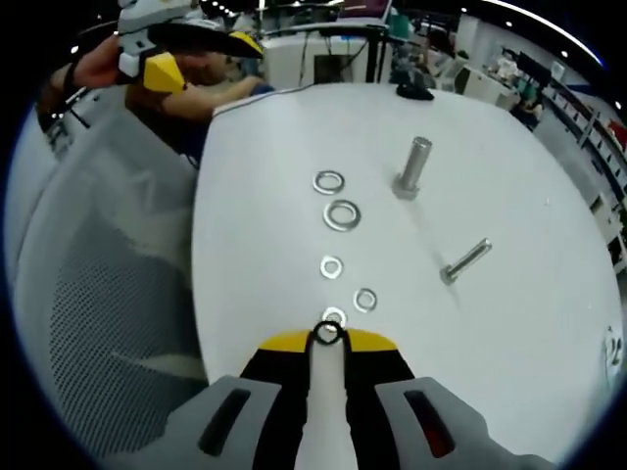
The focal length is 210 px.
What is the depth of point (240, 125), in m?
0.304
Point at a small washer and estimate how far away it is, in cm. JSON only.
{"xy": [325, 190], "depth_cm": 21.5}
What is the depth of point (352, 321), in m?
0.148
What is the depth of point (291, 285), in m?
0.164
